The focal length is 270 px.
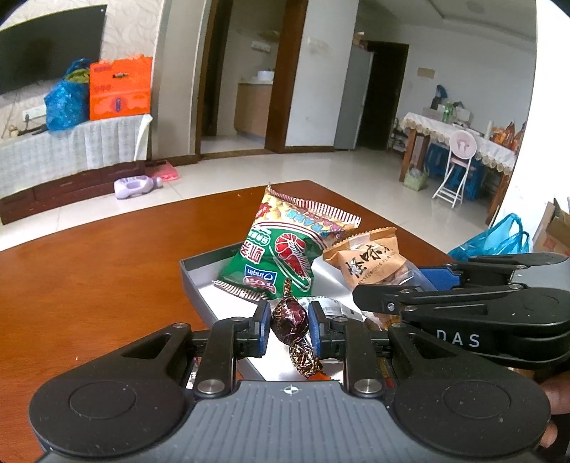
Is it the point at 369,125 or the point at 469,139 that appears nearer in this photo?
the point at 469,139

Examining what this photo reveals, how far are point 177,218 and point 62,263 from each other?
0.20 m

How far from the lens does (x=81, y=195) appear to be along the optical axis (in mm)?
1317

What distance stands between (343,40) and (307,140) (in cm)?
144.3

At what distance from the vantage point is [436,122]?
217.0 centimetres

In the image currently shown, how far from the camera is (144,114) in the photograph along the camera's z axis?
4.458 feet

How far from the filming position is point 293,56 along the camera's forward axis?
2316 mm

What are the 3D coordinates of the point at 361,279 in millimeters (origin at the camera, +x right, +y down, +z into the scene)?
(52, 29, 185)

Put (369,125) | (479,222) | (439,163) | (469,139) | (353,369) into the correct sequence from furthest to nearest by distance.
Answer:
(369,125) > (439,163) > (479,222) > (469,139) > (353,369)

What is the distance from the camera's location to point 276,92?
263.1cm

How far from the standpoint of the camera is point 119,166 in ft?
4.65

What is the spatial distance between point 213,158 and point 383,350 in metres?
2.54

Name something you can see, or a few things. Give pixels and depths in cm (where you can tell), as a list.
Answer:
- little dark red candy [289,320]: 13.3 cm
- big green shrimp chip bag [281,255]: 24.9 cm
- brown wooden table [89,285]: 25.0 cm
- grey tray [200,281]

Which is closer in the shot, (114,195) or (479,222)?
(114,195)

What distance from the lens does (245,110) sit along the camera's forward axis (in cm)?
331.8

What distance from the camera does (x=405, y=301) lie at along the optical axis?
128 mm

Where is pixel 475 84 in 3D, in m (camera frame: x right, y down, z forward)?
(2.981, -2.457, 2.910)

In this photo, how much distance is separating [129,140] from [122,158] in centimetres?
12.8
